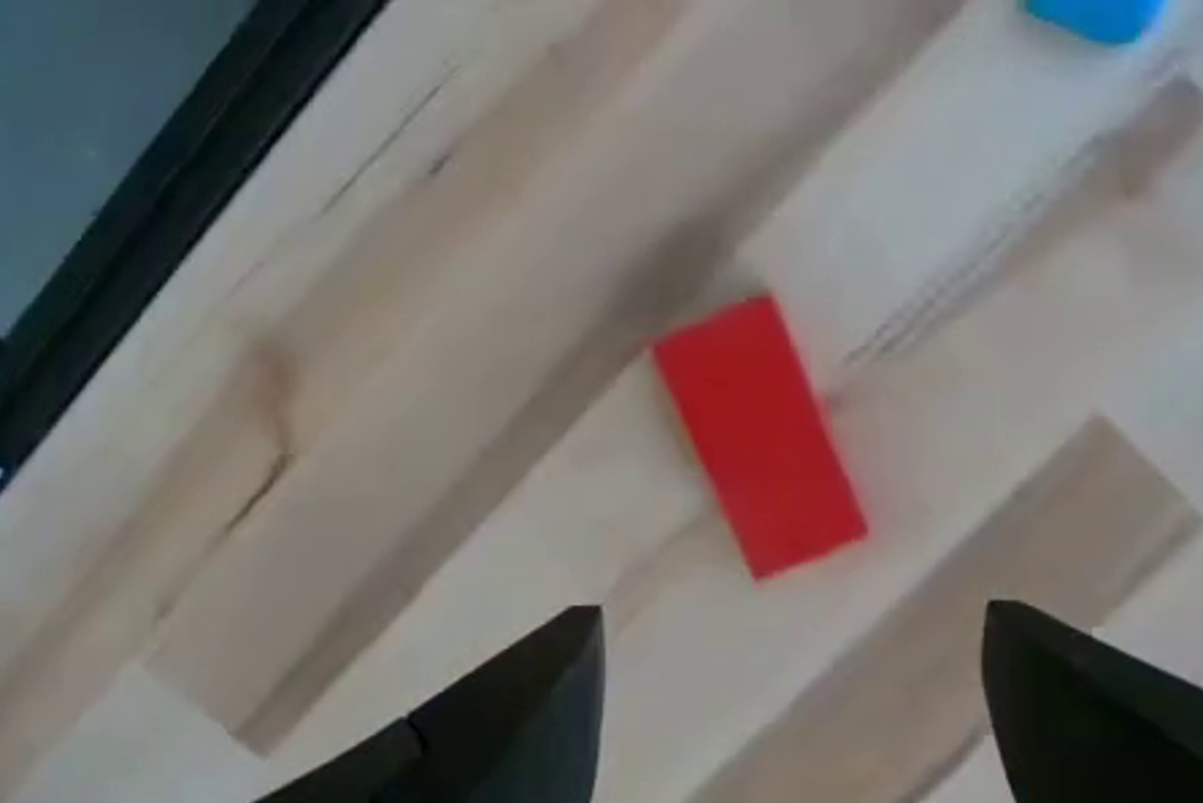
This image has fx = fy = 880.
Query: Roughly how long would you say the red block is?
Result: 2.4 inches
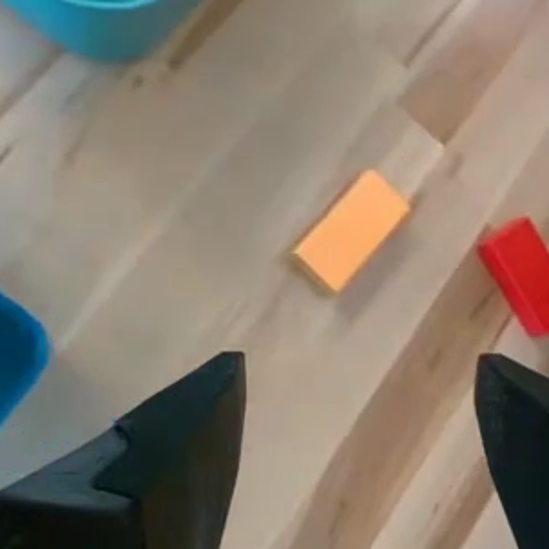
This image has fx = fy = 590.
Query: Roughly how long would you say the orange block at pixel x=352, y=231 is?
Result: 2.5 inches
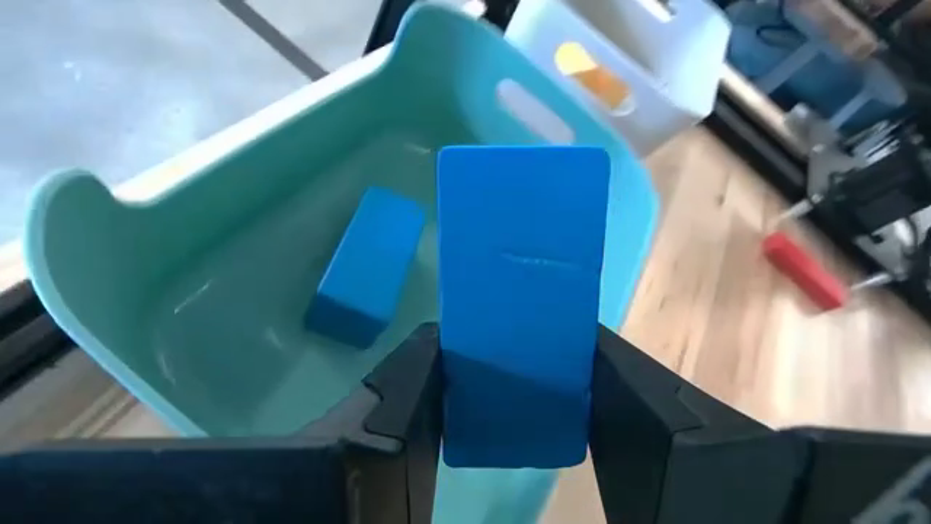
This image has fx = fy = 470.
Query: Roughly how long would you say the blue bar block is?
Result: 2.5 inches
